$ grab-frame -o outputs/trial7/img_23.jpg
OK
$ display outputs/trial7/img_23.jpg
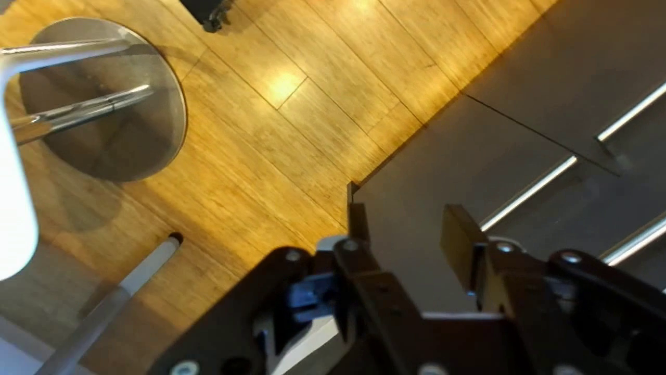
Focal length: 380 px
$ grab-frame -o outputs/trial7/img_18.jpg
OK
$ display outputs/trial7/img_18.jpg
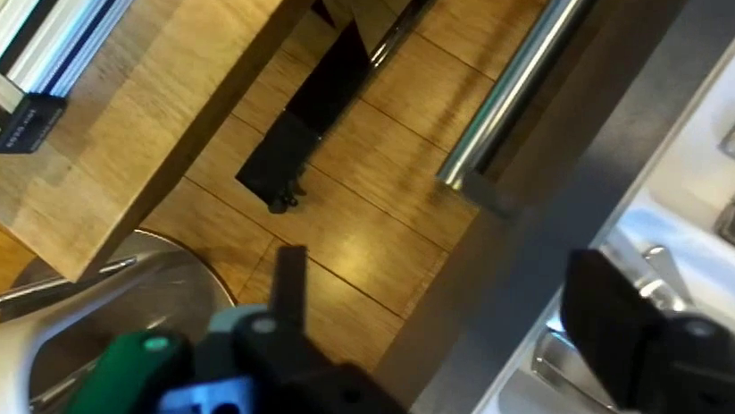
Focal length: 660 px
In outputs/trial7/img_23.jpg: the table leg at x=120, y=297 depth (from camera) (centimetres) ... 142
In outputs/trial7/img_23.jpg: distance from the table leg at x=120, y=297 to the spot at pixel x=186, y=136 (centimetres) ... 69
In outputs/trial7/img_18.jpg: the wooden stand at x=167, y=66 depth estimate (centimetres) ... 37
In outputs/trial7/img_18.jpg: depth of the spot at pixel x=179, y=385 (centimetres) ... 11
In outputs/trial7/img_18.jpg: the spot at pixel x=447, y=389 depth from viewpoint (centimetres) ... 23
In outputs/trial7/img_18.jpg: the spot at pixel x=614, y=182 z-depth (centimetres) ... 22
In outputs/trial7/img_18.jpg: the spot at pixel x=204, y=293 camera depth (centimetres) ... 116
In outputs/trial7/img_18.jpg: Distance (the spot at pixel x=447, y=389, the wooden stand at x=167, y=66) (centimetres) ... 25
